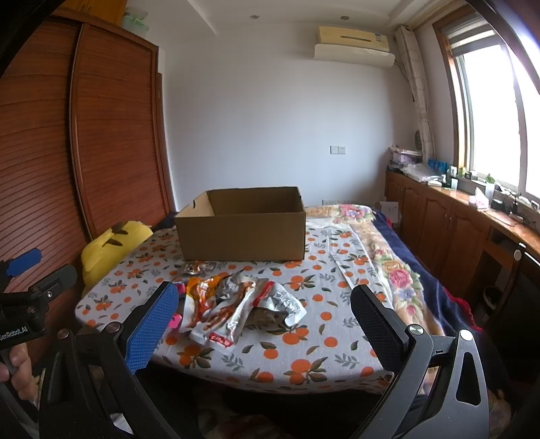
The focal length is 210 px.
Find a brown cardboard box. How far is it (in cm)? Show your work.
Position in the image: (253, 223)
Edges: (176, 226), (305, 223)
Apparent size = sqrt((305 - 176)**2 + (226 - 223)**2) = 129 px
Physical size ~ 29.6 cm
Depth = focal length * physical size / apparent size = 210 * 29.6 / 129 = 48.2 cm
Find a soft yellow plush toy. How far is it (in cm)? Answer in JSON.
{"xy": [102, 255], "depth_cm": 61.0}
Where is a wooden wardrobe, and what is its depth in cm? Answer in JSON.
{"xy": [111, 166], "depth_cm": 81.9}
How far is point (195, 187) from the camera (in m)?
2.352
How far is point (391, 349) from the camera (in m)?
0.061
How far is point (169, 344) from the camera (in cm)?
26.8
